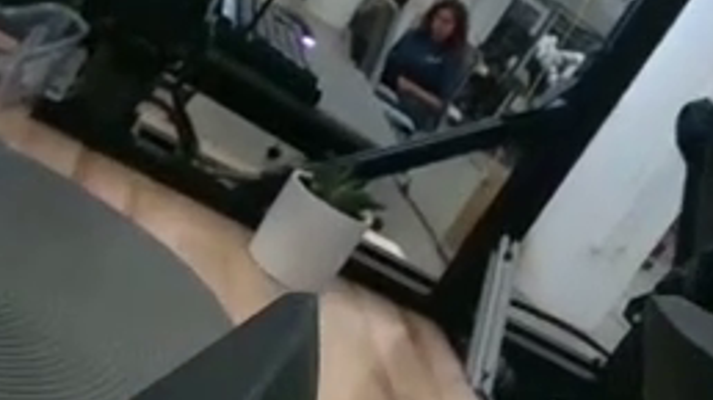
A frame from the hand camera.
the surface at (656, 106) rearward offset from the surface at (186, 51) ... 291cm.
the surface at (42, 373) / the surface at (266, 194) distance ... 35cm.
closest between the surface at (537, 26) and the surface at (280, 395) ... The surface at (280, 395).
the surface at (266, 194) vs the surface at (42, 373) nearer camera ... The surface at (42, 373).
direct distance the surface at (280, 395)–the surface at (537, 26) ... 376cm.
